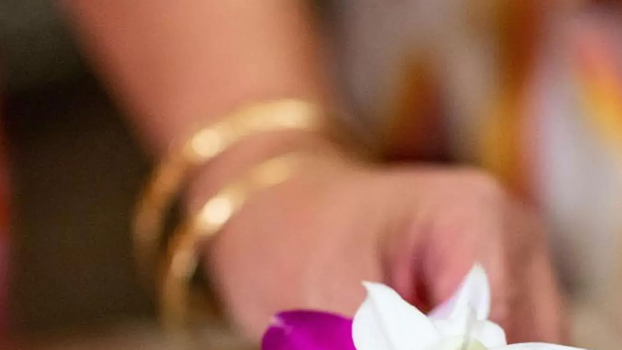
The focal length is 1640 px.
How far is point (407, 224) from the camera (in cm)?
37.7
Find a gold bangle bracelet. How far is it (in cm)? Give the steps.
Position in the image: (209, 151)
Edges: (131, 229), (297, 99)
Size in the image = sqrt((297 - 131)**2 + (229 - 99)**2) = 211 px
Real size ~ 5.7 cm
Depth = focal length * real size / size in the image = 1640 * 5.7 / 211 = 44.3 cm
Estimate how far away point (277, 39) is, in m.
0.452
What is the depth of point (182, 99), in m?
0.452
